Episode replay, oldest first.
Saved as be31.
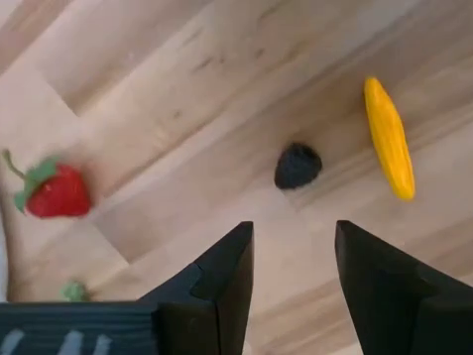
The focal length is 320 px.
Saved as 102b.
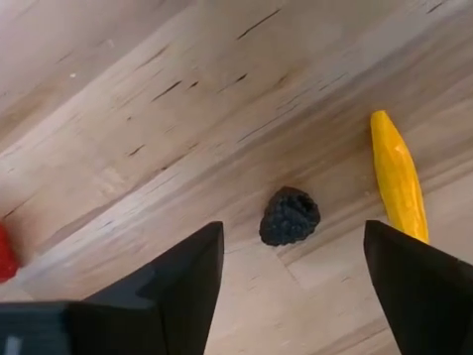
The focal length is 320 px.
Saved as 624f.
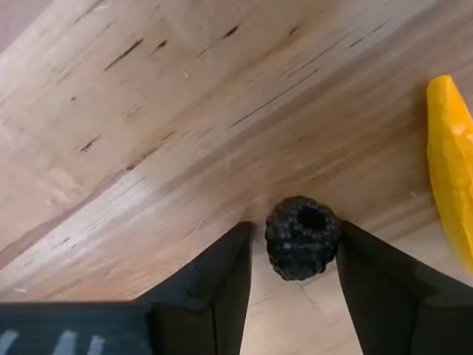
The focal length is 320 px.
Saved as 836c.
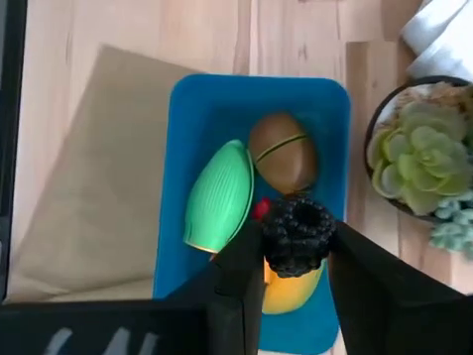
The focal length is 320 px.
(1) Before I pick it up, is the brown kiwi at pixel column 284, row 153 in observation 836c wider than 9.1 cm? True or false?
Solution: False
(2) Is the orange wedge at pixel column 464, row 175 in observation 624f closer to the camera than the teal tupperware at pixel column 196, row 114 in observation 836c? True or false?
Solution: True
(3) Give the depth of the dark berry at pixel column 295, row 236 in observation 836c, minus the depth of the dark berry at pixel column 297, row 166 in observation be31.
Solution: -7.0 cm
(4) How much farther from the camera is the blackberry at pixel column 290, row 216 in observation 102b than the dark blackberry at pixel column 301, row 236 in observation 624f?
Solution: 3.3 cm
